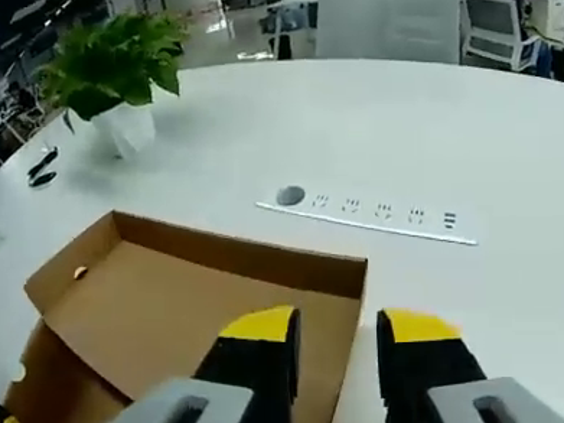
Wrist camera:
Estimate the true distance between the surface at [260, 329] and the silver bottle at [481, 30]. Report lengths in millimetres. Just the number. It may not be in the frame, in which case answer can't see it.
can't see it
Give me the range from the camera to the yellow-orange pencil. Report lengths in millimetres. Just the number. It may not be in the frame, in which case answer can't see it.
can't see it
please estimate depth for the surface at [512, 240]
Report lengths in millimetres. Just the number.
279
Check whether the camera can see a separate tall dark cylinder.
Nope
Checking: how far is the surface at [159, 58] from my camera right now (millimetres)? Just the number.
542
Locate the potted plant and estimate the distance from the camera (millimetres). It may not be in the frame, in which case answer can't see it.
[114, 75], 495 mm
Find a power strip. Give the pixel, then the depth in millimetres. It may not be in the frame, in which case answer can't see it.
[369, 214], 366 mm
